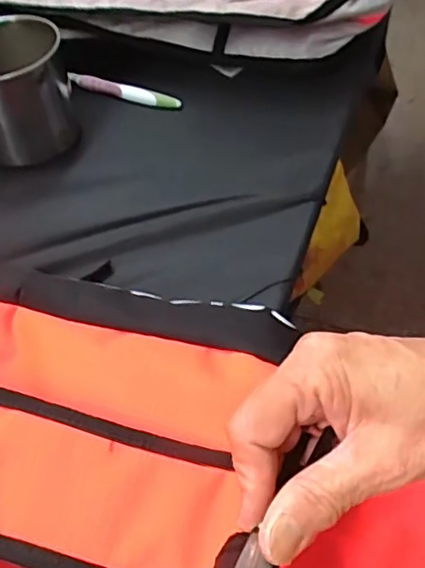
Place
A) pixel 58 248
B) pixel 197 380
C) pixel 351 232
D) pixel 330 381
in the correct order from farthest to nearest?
pixel 351 232
pixel 58 248
pixel 197 380
pixel 330 381

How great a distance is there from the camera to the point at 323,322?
1.266 m

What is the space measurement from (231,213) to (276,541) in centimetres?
28.5

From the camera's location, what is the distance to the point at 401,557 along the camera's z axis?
0.293m

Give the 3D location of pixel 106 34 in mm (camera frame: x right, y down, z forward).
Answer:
(-109, -258, 590)

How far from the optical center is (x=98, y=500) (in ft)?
0.951

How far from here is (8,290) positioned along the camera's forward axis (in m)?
0.383

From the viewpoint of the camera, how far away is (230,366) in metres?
0.348

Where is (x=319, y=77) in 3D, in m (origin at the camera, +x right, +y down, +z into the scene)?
(0.103, -0.199, 0.560)

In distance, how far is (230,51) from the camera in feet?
1.835

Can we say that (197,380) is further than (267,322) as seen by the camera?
No

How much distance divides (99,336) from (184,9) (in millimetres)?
330

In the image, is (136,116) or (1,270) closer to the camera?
(1,270)

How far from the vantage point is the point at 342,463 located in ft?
0.753

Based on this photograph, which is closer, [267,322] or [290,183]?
[267,322]

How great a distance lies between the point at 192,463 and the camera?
0.308 metres

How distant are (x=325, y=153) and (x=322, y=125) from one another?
3.1 cm

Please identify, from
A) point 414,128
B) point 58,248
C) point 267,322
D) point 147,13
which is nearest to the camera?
point 267,322

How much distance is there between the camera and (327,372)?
22.8 centimetres

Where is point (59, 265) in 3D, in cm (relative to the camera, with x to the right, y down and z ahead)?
(-11.7, -1.4, 43.6)

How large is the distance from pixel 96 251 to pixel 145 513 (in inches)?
8.41

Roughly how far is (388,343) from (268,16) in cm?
37.6
